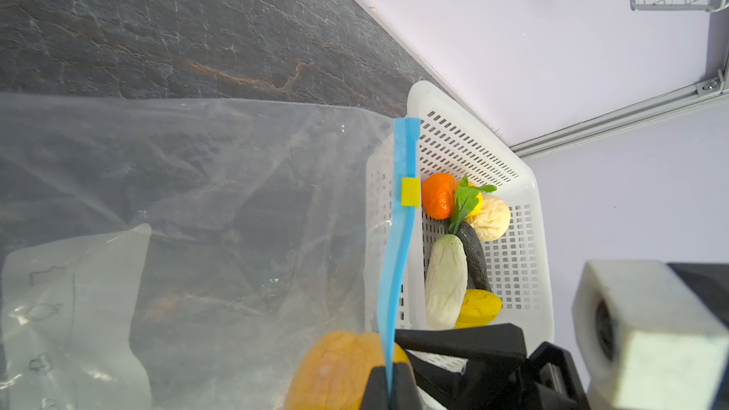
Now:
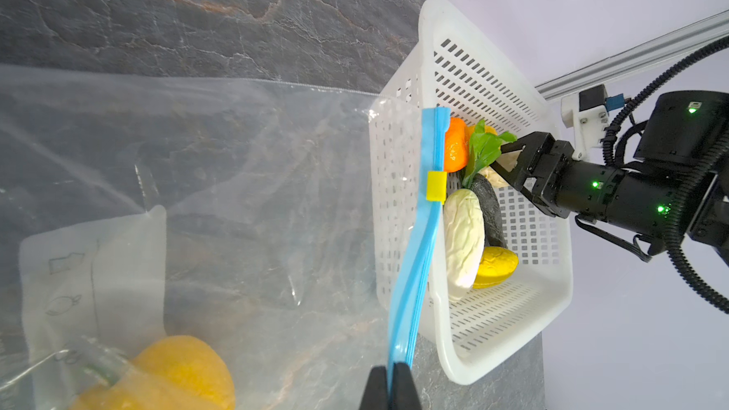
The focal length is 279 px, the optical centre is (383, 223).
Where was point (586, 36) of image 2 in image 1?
[560, 105]
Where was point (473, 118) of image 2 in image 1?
[458, 173]
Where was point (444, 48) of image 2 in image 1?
[430, 117]
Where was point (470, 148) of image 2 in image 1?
[456, 199]
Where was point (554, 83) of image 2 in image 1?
[535, 142]
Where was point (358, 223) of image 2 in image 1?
[352, 259]
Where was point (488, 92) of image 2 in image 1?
[470, 152]
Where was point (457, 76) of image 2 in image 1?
[442, 139]
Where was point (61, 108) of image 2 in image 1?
[121, 156]
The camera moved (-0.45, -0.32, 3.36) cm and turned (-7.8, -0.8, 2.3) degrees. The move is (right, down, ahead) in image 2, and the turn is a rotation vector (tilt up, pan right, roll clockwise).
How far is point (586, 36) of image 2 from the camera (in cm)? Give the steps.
In image 1: (560, 105)
Lens distortion: small, but non-square pixels can throw off triangulation
Depth by eye ≈ 53.6 cm
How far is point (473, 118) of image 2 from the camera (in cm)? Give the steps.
In image 1: (458, 173)
Lens distortion: small
Without the rotation = (458, 173) rotated by (7.8, 0.8, -2.3) degrees = (462, 129)
Parallax in x = 462 - 473 = -11 px
Pixels from centre = 462 - 383 = 79 px
Depth = (focal length × move right - pixels from centre × move ahead) / parallax = (279 × (-0.45) - 79 × 3.36) / (-11) = (-125.55 - 265.44) / (-11) = -390.99 / (-11) = 35.5 cm
